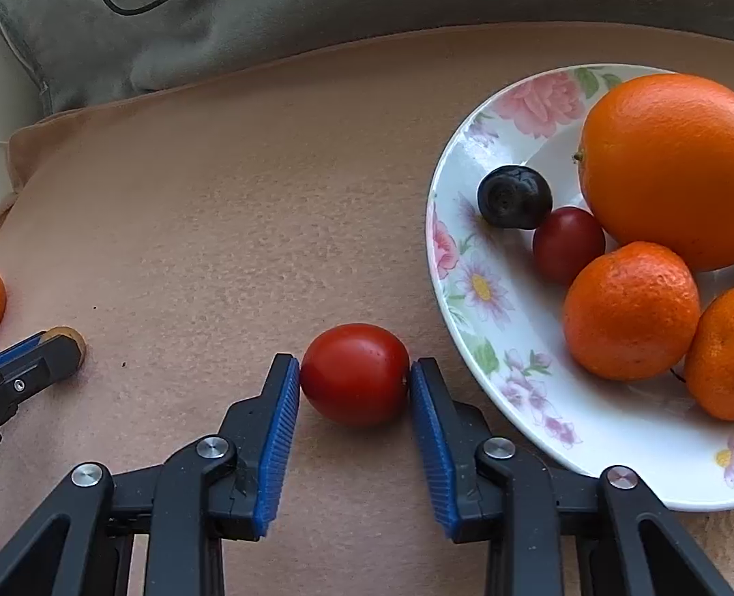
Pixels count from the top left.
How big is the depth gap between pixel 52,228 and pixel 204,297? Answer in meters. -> 0.070
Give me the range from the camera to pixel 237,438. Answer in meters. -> 0.085
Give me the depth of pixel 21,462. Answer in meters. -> 0.147
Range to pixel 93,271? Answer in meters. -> 0.205
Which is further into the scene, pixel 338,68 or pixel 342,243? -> pixel 338,68
